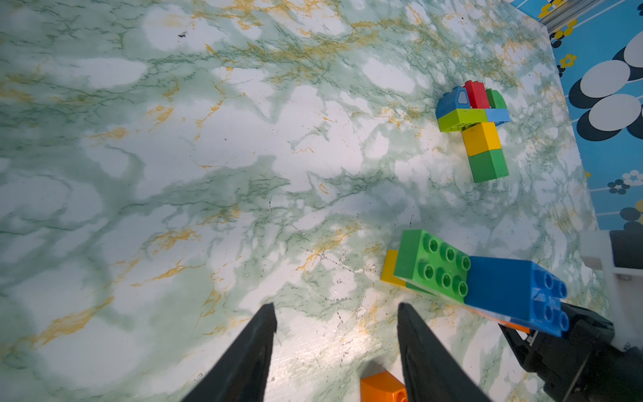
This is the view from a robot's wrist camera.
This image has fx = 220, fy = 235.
The camera depth at pixel column 307, row 78 is 24.4 centimetres.
For pixel column 435, row 172 versus pixel column 535, row 227, the deeper object is pixel column 535, row 227.
The camera sees pixel column 353, row 356 at a depth of 21.3 centimetres.
Pixel column 201, row 357 and pixel column 307, row 78 sit about 25.1 centimetres from each other.
From the camera's viewpoint, the closer of pixel column 201, row 357 and pixel column 400, row 322 is pixel column 400, row 322.
Pixel column 572, row 367 sits 17.9 centimetres from the camera.
The actual distance between pixel column 572, row 367 and pixel column 435, row 172 is close to 20.6 centimetres.
The Euclidean distance from pixel column 400, row 322 to pixel column 353, row 356 measures 15.7 centimetres.
